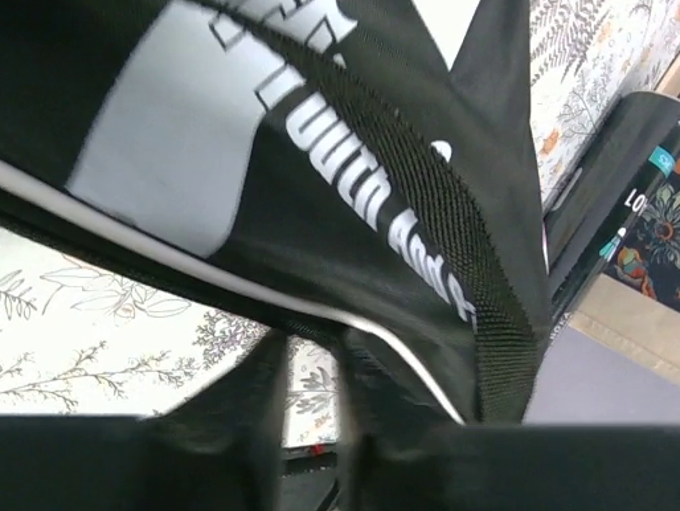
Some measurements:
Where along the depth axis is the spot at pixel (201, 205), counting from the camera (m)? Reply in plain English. The depth of the spot at pixel (201, 205) is 0.139 m.
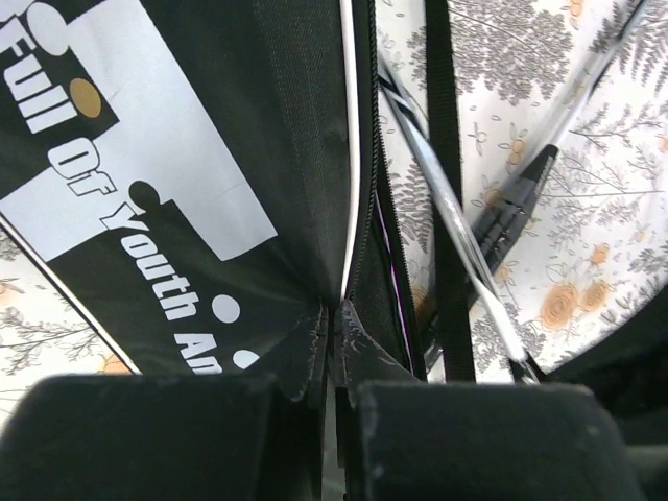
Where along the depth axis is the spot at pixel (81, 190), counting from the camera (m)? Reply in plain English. The depth of the spot at pixel (81, 190) is 0.159 m.
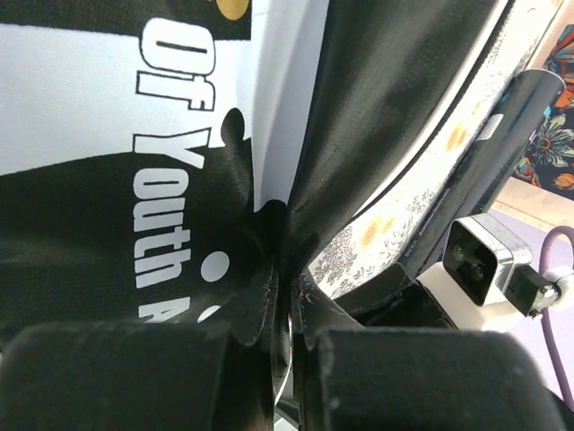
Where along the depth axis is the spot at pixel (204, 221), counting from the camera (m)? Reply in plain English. The depth of the spot at pixel (204, 221) is 0.128 m.
